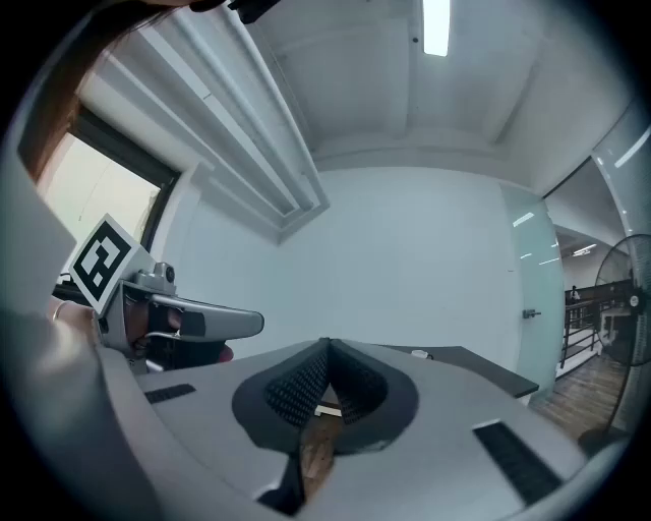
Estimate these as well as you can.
### Tell me the distance from the camera to point (297,327). (in m) Answer in JSON.
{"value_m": 1.40}

### How far is point (335,316) from where the picture was taken? (in m) Answer in JSON.
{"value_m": 1.33}

### Along the viewing direction, how far away is point (244,189)? (in m) Answer in JSON.
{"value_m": 1.20}

### Give me the range from the camera to point (368,145). (in m) Answer in JSON.
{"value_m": 1.91}

### For this image, determine the depth of point (370,125). (in m) Answer in JSON.
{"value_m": 1.86}

### what is distance between point (453,375) and point (337,168)
(in m) Answer in JSON.
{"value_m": 2.14}

### Work out how far point (337,168) is from the camera's viewpoint. (in m) Answer in JSON.
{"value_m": 1.79}

